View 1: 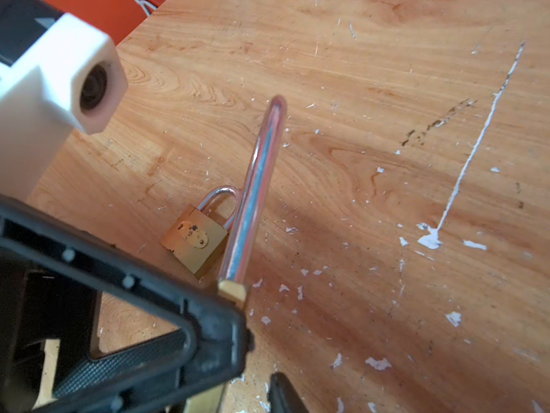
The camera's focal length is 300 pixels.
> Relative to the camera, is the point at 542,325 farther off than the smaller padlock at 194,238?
no
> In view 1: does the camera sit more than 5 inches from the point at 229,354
no
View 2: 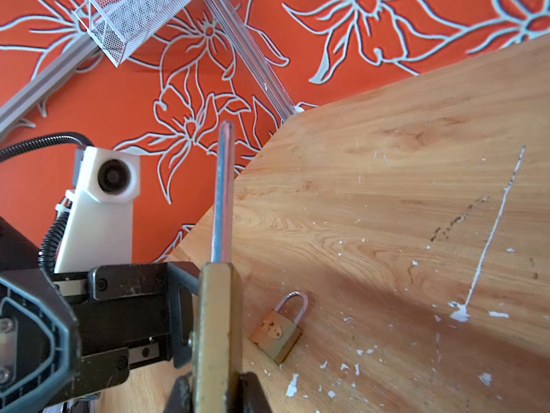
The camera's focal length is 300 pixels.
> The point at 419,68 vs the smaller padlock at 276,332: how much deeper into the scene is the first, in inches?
10.9 inches
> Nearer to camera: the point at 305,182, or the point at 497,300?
the point at 497,300
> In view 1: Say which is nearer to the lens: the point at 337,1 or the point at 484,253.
the point at 484,253
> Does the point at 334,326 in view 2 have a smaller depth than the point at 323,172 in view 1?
no
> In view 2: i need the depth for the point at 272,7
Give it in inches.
26.5 inches
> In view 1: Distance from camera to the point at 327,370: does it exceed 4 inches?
yes
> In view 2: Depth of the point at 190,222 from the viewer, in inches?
29.6 inches
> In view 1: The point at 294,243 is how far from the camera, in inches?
8.7 inches
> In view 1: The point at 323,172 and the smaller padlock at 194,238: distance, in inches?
4.4 inches
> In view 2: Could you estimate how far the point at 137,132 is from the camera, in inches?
26.1 inches
